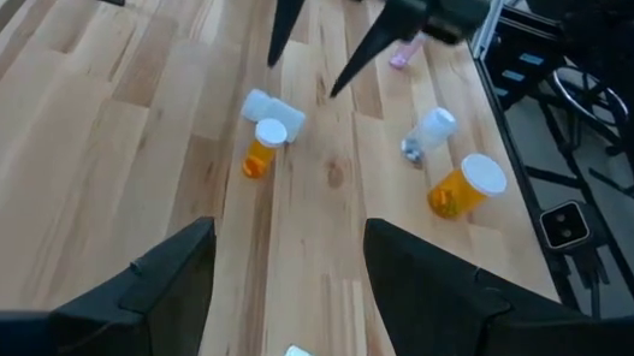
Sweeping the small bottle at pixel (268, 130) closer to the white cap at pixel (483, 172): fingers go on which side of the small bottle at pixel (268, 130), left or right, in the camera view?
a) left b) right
a
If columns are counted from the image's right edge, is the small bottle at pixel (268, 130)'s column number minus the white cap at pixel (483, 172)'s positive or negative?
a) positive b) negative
a
